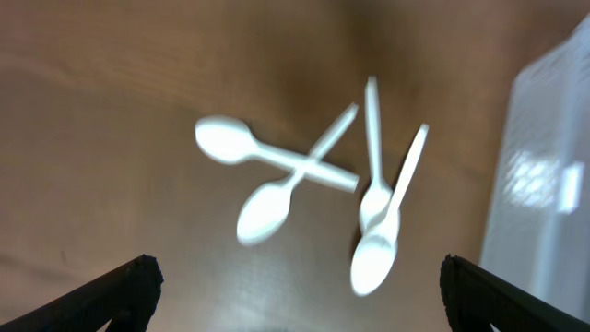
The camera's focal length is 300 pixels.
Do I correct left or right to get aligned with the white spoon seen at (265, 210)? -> Left.
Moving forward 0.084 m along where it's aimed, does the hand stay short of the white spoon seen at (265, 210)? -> Yes.
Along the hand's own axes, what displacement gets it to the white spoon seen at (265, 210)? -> Left: 0.030 m / down: 0.091 m / forward: 0.168 m.
